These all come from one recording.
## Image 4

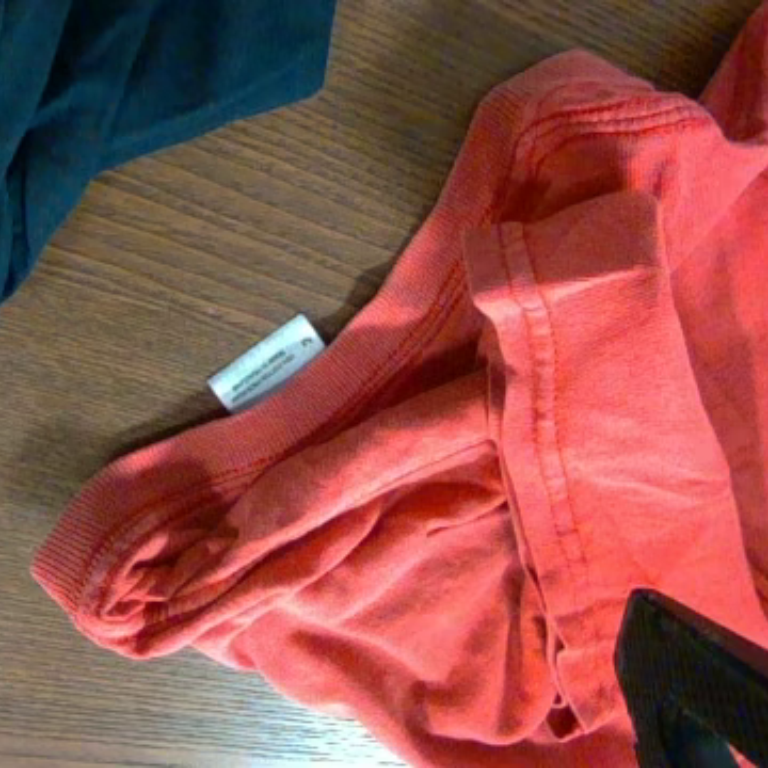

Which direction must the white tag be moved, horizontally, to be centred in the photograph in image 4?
right
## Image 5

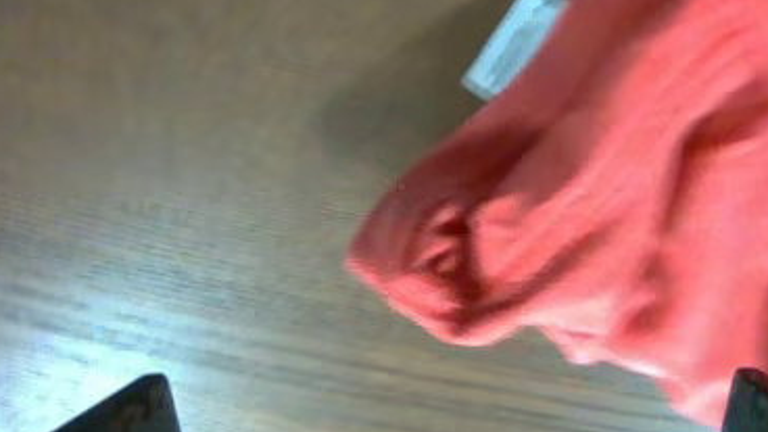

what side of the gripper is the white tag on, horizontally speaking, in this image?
right
